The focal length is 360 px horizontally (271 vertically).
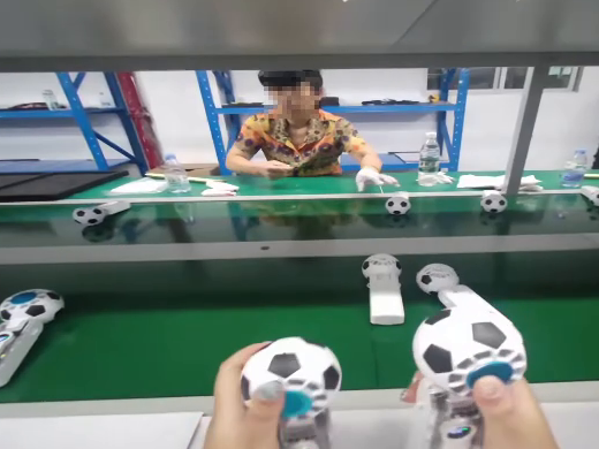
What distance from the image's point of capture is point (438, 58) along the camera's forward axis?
1153 mm

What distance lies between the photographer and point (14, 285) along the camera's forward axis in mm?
1151

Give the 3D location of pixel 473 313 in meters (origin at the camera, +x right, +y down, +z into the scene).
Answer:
(0.101, 0.069, 0.197)

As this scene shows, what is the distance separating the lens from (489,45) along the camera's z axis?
94.2 centimetres

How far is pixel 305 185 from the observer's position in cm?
141.1

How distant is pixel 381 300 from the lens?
1.642 ft

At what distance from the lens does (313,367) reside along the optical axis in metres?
0.23

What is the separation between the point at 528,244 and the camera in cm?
88.1

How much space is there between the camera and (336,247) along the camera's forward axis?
1373mm

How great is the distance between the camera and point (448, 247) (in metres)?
1.08
